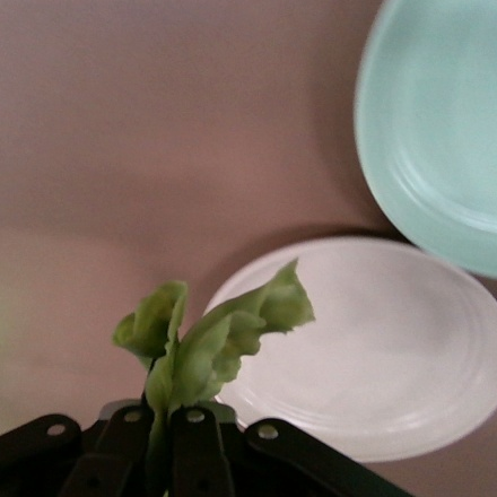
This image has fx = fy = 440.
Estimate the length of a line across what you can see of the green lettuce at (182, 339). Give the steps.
True span ≈ 3.9 cm
Edges: (140, 303), (230, 381)
Span in the image = √((230 − 140)² + (381 − 303)²) = 119 px
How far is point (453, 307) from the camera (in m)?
0.263
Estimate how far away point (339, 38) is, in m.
0.207
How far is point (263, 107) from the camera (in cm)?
23.3
